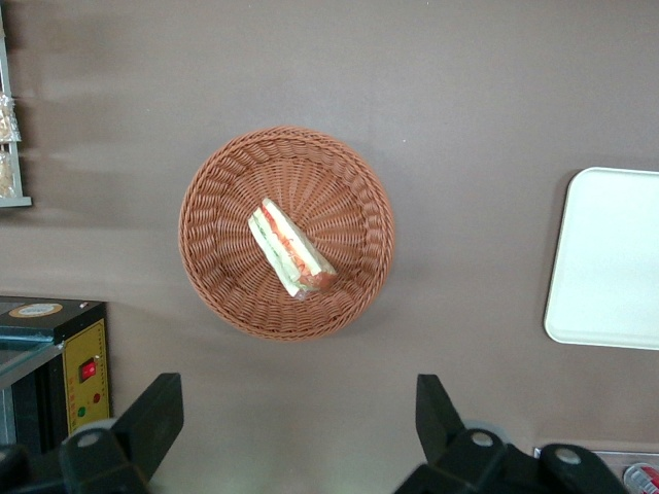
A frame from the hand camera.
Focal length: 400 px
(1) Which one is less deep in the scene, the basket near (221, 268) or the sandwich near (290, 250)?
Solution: sandwich
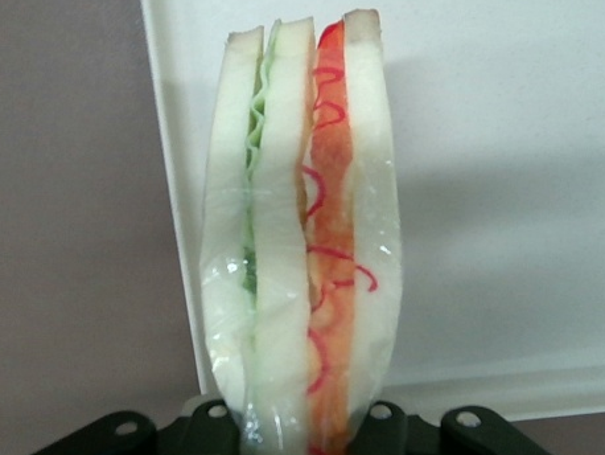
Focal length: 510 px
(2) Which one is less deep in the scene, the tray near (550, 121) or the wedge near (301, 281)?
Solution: wedge
